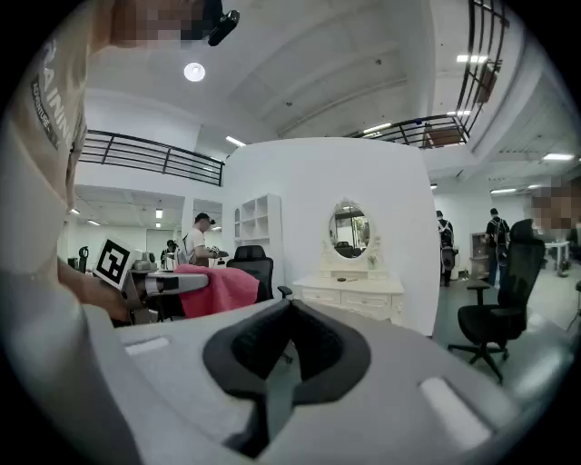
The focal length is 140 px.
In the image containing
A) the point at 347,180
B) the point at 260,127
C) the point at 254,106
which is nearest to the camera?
the point at 347,180

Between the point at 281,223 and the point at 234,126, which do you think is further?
the point at 234,126

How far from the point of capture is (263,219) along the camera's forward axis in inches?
79.71

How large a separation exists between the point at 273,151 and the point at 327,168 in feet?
4.069

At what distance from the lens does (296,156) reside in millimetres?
2001

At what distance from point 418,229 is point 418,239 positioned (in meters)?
0.098

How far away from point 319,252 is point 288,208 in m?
0.818

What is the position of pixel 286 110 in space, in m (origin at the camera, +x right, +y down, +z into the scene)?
(-0.222, -4.506, 4.143)

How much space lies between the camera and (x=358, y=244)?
4.680ft

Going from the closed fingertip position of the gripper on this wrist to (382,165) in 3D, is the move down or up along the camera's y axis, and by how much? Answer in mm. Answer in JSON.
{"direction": "up", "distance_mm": 773}

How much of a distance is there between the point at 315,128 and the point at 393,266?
593.2cm

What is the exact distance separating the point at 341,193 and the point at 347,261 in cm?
78.8

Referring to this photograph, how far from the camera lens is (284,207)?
2.101 metres

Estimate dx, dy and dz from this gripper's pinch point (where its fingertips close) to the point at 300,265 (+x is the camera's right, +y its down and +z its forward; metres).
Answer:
(0.127, 0.436, 1.765)

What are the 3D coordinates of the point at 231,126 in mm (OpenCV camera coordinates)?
(-2088, -3599, 3834)

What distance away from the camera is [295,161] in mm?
2008

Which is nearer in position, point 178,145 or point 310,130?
point 178,145

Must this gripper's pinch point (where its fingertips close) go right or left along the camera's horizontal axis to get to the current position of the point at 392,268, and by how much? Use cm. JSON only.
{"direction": "right", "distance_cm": 103.1}

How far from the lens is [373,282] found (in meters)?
1.090

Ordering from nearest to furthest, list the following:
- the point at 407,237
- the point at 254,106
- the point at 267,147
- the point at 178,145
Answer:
the point at 407,237 < the point at 267,147 < the point at 178,145 < the point at 254,106

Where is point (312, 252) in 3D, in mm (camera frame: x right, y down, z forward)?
(268, 281, 1771)

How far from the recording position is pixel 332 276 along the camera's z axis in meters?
1.435

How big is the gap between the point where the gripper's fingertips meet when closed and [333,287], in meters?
1.180

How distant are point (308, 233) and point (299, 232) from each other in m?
0.150

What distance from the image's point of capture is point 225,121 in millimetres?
3624

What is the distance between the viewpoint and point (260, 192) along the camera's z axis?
2.485 metres

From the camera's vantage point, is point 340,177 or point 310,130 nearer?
point 340,177
